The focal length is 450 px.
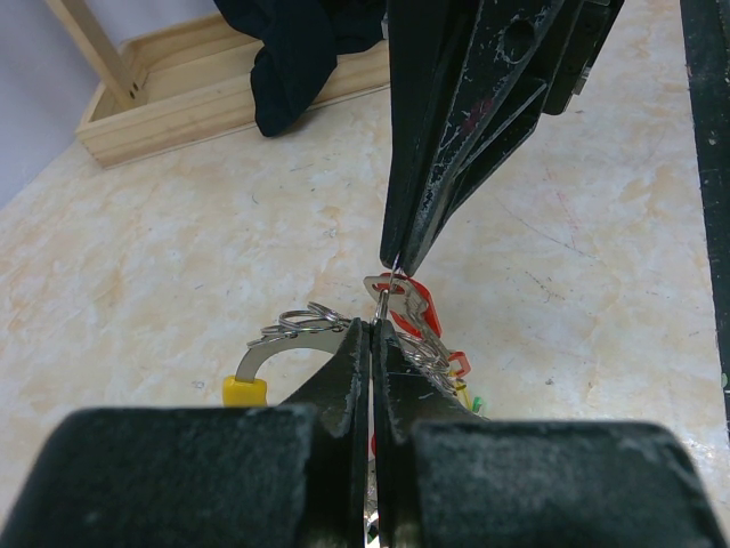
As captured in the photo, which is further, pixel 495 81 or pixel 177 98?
pixel 177 98

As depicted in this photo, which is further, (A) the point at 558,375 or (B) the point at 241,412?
(A) the point at 558,375

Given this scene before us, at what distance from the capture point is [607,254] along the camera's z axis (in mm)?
300

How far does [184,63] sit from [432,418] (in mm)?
713

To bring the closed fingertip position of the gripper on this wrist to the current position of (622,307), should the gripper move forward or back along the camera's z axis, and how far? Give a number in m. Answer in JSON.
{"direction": "forward", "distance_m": 0.126}

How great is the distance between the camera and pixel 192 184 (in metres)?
0.464

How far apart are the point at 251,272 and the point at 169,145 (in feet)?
0.805

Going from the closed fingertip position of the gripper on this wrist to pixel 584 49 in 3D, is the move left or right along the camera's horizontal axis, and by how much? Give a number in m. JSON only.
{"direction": "right", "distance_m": 0.065}

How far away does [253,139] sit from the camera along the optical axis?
488 millimetres

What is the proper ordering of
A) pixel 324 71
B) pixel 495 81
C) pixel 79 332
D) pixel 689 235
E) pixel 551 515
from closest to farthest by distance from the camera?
pixel 551 515, pixel 495 81, pixel 689 235, pixel 79 332, pixel 324 71

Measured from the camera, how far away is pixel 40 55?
21.55 inches

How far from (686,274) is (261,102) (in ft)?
1.322

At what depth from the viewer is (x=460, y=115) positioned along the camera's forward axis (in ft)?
0.404

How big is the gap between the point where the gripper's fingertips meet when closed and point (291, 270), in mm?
219

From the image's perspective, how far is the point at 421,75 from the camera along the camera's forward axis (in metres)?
0.122

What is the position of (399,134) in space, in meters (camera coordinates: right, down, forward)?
(0.009, -0.042, 0.132)

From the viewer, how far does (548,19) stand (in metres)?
0.104

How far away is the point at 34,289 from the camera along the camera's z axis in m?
0.417

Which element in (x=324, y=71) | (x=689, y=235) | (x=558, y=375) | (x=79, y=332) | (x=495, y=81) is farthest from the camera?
(x=324, y=71)

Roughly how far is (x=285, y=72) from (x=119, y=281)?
0.825 ft

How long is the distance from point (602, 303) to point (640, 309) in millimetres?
21

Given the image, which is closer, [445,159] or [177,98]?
[445,159]

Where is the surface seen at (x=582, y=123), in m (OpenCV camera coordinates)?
(0.184, -0.131, 0.384)

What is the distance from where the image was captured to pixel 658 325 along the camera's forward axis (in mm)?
262

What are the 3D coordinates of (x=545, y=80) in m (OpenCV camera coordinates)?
(0.057, -0.064, 0.145)

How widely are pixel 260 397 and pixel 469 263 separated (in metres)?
0.199

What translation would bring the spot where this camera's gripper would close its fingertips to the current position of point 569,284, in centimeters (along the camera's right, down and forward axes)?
(13.0, -1.2, 14.3)
